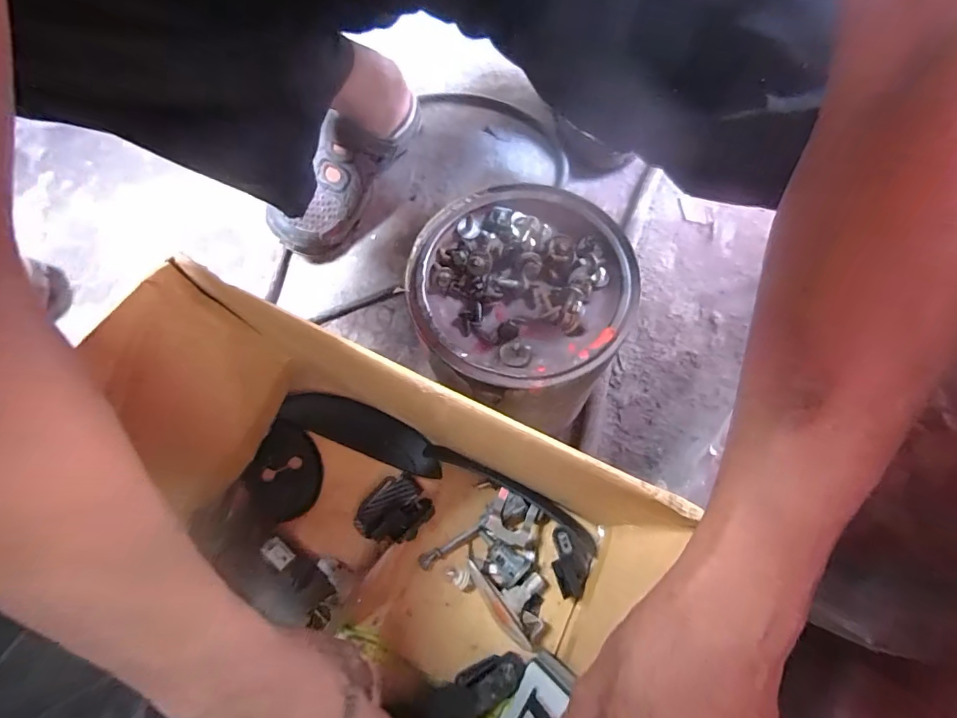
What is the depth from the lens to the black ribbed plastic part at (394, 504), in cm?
40.0
